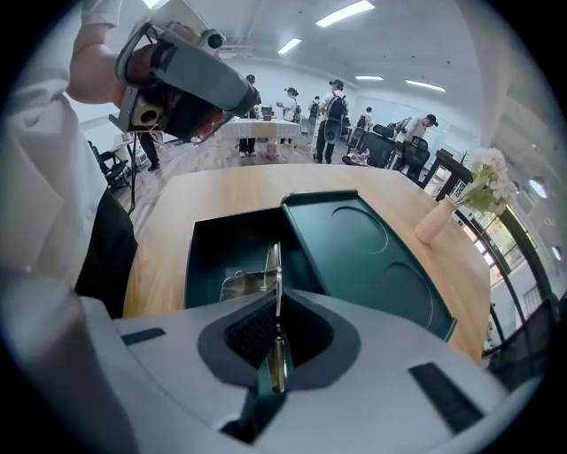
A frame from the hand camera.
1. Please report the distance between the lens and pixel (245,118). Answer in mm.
1975 millimetres.
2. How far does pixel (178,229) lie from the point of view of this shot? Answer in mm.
214 millimetres.
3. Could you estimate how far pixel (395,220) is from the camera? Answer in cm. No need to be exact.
30 centimetres.
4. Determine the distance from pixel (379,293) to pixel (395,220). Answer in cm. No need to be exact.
30 centimetres.
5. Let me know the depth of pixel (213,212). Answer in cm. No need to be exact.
25 centimetres.
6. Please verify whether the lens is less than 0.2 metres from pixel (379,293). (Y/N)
Y.
